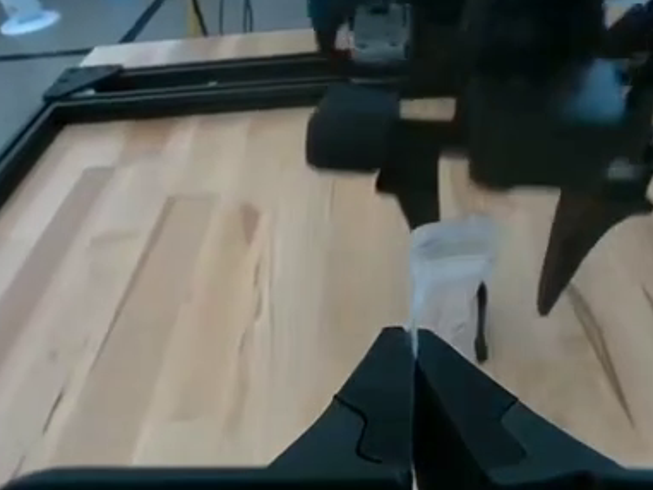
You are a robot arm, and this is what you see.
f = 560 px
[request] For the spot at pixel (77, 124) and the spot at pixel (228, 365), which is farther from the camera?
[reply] the spot at pixel (77, 124)
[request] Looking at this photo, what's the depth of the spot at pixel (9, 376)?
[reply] 331mm
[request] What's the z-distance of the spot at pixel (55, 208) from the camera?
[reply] 454mm
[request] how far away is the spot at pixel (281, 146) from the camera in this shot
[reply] 477mm
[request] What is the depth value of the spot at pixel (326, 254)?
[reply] 370mm
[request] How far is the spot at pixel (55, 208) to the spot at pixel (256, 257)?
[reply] 188mm
